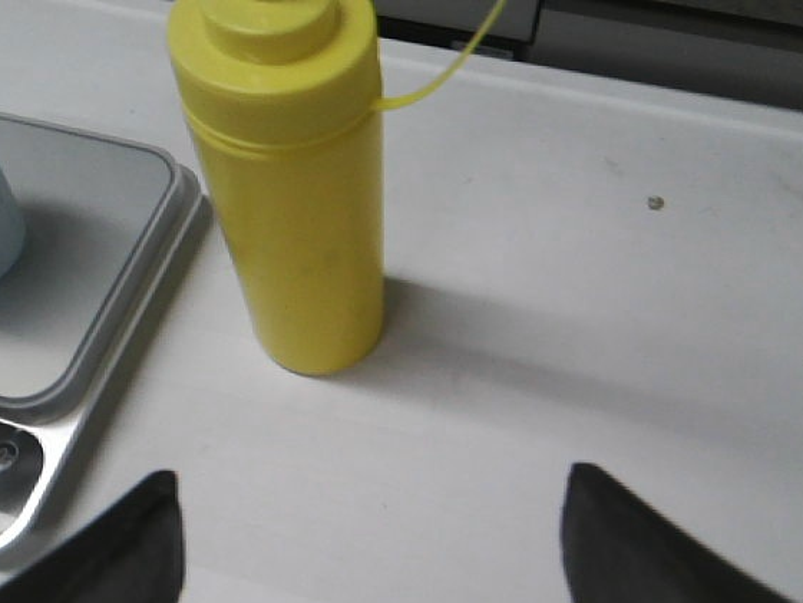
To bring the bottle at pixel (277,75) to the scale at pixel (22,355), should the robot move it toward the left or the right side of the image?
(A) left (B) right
A
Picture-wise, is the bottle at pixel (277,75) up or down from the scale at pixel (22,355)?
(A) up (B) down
A
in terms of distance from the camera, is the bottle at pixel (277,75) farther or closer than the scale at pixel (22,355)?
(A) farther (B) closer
B
